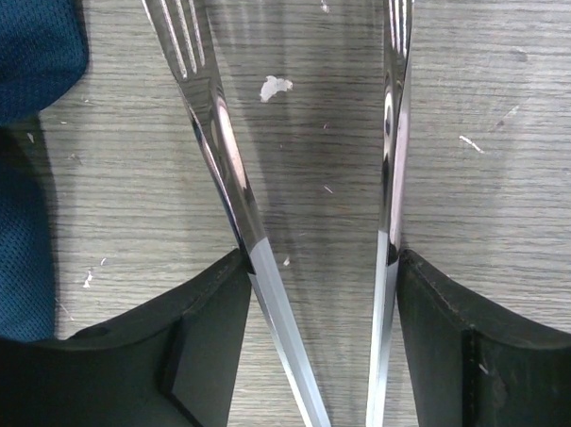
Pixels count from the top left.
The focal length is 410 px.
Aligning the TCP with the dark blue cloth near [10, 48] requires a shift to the left.
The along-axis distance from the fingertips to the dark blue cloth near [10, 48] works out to 28 millimeters.
